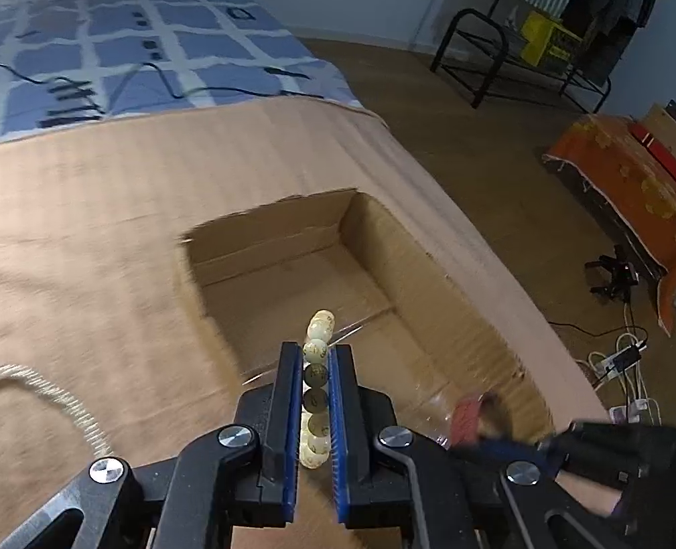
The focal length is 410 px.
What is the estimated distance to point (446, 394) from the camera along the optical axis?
1.025ft

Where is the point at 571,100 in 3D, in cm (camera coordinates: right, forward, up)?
(177.7, 254.0, 126.9)

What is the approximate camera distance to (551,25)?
155.6cm

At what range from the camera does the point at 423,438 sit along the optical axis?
0.267 ft

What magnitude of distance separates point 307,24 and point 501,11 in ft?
3.659

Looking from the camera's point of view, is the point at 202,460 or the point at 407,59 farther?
the point at 407,59

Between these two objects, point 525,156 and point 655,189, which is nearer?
point 655,189

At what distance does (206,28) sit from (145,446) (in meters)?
0.736

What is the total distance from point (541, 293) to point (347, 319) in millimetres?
844

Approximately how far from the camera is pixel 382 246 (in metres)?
0.346

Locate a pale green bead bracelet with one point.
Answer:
(316, 384)

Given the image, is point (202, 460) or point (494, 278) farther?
point (494, 278)

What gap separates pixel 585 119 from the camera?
130.6cm

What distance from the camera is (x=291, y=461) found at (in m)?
0.080

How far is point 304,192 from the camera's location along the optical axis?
0.414 meters

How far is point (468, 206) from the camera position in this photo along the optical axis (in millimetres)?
1132

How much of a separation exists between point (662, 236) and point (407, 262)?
1.411 metres

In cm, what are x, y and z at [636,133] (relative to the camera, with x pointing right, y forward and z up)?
(133.4, 139.6, 59.2)
